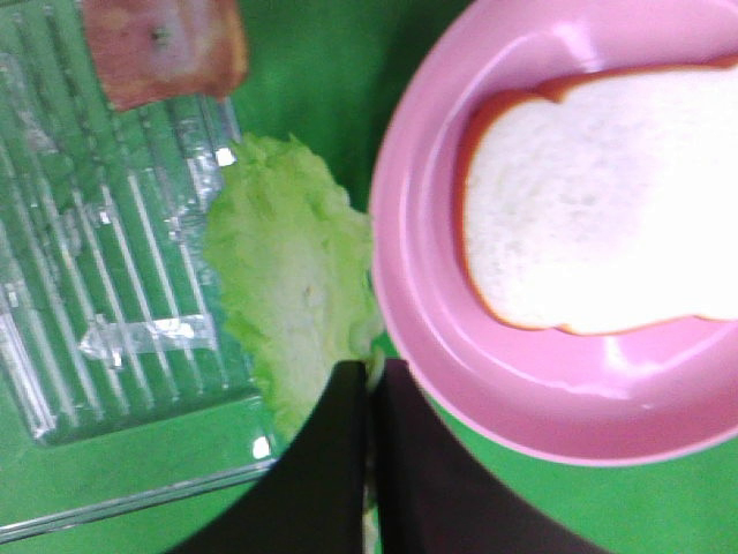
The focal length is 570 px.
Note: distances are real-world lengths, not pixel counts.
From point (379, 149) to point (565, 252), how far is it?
0.268ft

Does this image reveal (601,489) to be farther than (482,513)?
Yes

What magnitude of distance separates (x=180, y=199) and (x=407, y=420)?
0.543 feet

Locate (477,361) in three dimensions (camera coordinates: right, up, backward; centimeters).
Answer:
(4.7, -4.7, -24.1)

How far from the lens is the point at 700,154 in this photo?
205 mm

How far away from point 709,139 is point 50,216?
0.249 metres

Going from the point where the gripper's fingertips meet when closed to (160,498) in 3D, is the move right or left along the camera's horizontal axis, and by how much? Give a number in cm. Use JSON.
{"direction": "left", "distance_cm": 7.4}

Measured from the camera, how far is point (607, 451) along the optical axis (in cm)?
24.2

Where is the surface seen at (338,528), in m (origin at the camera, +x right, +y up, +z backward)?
(-0.003, -0.030, -0.063)

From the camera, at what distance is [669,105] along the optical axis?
201mm

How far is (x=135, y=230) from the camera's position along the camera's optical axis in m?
0.229

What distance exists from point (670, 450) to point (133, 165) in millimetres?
248

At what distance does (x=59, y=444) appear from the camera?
252 mm

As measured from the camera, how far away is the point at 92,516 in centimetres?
20.7

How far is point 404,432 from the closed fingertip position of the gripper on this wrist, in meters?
0.034

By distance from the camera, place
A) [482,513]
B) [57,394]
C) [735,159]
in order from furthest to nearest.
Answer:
[57,394]
[735,159]
[482,513]

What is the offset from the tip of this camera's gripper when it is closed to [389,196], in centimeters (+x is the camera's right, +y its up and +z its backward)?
(0.8, 5.2, -9.2)

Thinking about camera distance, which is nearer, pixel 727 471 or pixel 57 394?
pixel 57 394

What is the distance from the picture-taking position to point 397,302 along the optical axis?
0.723 ft

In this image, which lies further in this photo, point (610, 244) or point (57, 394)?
point (57, 394)

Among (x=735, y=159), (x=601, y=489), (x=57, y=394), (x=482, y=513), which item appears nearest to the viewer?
(x=482, y=513)

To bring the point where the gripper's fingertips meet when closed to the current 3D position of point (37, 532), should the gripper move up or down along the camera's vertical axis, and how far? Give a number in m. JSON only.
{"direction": "down", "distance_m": 0.069}

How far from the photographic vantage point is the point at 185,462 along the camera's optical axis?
0.259m

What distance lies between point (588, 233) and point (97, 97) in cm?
19.1

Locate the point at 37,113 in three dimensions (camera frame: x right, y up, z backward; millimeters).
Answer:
(-124, 52, -216)

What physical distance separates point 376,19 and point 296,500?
0.185m

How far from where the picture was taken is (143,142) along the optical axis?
22.1cm
